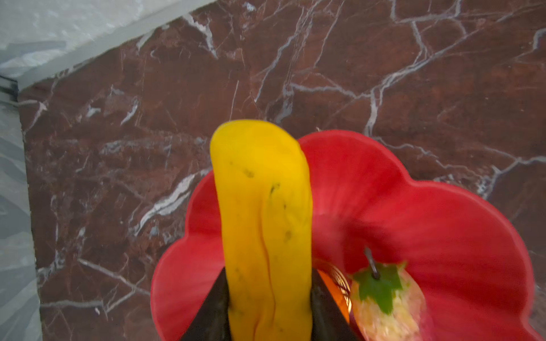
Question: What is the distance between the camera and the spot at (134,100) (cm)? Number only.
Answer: 22.7

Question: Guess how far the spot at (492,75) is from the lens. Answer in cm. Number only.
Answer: 15.0

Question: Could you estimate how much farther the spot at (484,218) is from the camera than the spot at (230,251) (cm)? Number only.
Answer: 3.3

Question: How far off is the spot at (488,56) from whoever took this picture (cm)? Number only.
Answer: 15.1

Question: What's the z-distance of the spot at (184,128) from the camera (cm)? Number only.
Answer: 21.0

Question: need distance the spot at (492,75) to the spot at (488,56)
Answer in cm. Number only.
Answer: 1.4

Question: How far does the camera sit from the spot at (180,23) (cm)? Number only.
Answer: 21.6

